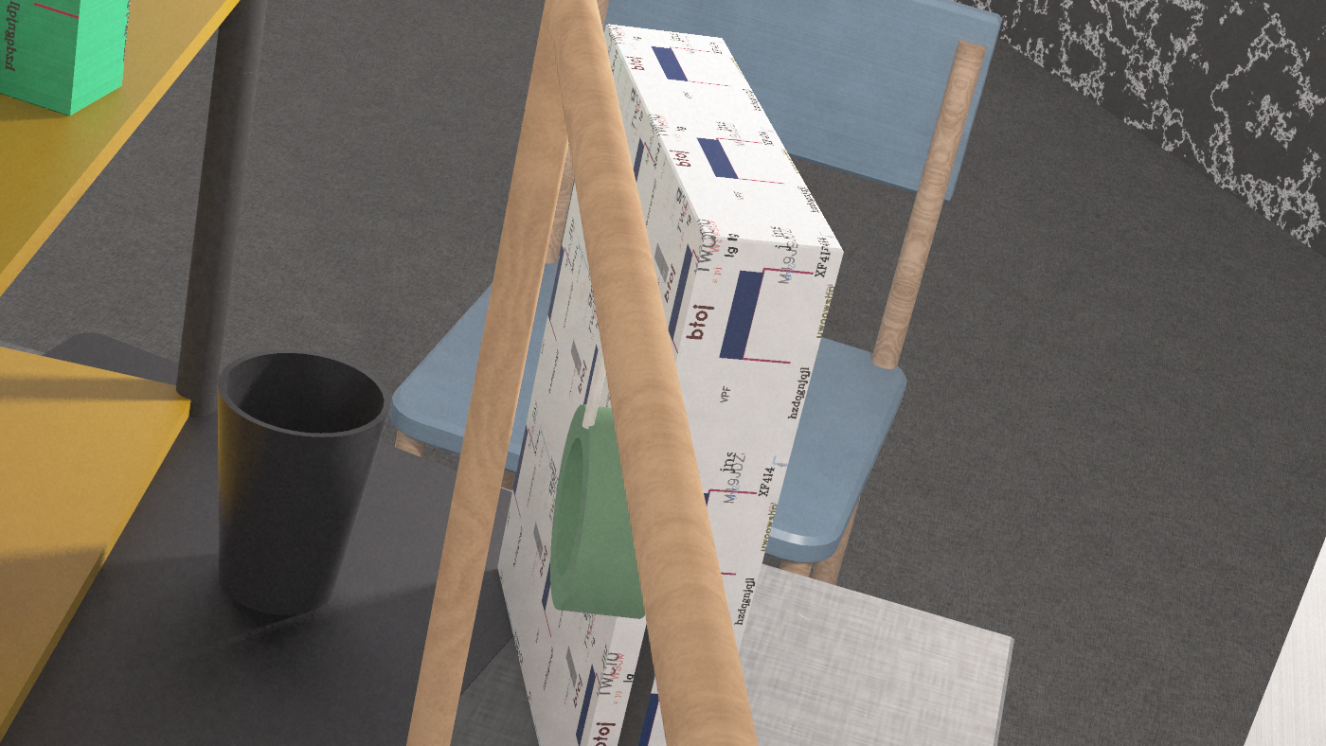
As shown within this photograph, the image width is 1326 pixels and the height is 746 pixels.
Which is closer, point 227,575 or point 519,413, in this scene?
point 227,575

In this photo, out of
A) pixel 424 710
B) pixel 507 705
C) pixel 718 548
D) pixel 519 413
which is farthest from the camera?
pixel 519 413

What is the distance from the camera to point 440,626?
29.15 inches

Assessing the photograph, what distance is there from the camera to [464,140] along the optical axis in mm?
3929

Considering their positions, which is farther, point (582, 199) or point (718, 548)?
point (718, 548)

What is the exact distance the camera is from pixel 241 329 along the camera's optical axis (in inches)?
126.13

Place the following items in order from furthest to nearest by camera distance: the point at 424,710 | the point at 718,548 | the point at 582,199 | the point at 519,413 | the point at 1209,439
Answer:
the point at 1209,439, the point at 519,413, the point at 718,548, the point at 424,710, the point at 582,199

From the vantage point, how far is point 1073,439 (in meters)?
3.415

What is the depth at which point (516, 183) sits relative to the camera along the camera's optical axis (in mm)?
671

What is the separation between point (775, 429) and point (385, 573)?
0.941 ft

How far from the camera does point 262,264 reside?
3387 millimetres

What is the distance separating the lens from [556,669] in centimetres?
95.4

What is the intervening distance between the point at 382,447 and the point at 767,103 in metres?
1.282

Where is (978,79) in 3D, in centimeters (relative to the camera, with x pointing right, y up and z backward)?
(31.0, 28.8, -230.8)

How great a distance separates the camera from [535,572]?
1.005 metres

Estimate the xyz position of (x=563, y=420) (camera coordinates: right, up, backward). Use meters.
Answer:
(-0.042, -0.020, -0.978)

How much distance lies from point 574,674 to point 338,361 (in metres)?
0.192

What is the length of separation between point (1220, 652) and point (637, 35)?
220.1cm

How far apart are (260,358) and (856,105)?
141.2cm

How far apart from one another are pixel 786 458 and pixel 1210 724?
211.1 centimetres

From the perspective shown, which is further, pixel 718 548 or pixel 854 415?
pixel 854 415

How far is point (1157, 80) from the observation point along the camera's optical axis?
180.46 inches

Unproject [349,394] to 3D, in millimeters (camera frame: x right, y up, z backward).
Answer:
(-137, -9, -1026)
